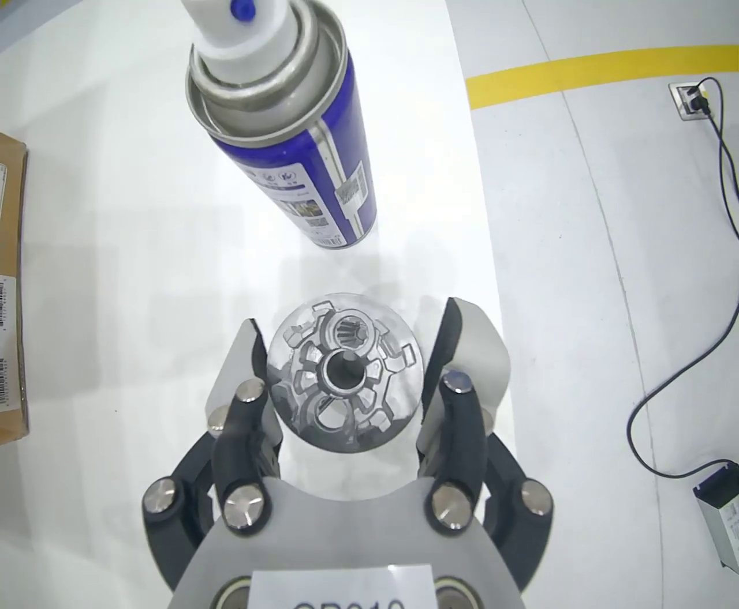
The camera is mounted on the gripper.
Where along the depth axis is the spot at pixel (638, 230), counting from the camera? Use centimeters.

It's 63.2 cm away.

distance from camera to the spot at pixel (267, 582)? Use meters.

0.051 m or so.

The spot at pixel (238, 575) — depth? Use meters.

The depth is 0.054 m.

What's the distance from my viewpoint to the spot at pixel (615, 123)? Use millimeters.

It's about 658 mm away.

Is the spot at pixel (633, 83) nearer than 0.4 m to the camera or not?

nope

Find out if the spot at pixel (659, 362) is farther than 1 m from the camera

nope

